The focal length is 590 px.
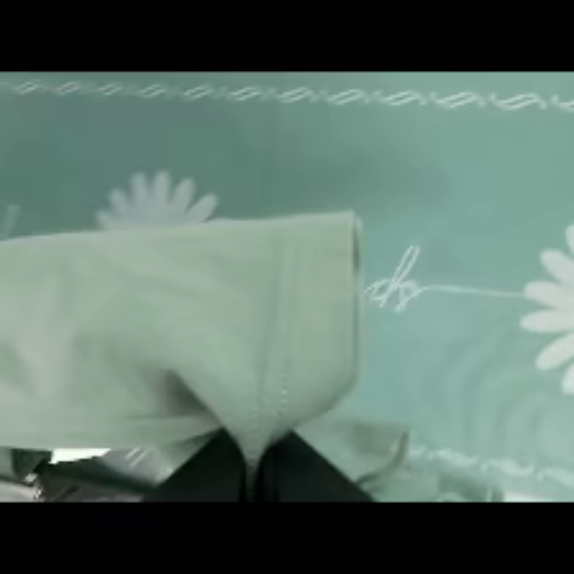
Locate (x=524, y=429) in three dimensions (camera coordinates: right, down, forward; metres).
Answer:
(0.184, 0.074, 0.393)

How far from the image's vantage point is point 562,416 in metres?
0.385

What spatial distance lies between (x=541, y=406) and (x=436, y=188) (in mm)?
159

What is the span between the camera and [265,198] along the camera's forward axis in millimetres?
415

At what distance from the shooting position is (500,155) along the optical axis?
368mm

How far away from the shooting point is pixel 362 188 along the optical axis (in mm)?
395

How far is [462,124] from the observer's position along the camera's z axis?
37.2 cm

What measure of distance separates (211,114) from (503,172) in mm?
199

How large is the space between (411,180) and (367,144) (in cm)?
3.7

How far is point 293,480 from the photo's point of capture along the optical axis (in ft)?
0.464

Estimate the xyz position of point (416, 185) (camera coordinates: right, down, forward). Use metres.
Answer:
(0.110, -0.087, 0.385)

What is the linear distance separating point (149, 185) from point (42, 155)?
94 millimetres

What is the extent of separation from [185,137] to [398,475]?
0.945ft

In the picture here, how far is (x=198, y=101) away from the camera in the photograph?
416 mm

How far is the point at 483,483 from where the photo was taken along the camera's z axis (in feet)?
1.343

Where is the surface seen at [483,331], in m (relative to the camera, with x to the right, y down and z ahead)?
(0.154, 0.008, 0.386)

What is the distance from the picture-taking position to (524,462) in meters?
0.398

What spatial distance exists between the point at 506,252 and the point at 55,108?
0.341 m
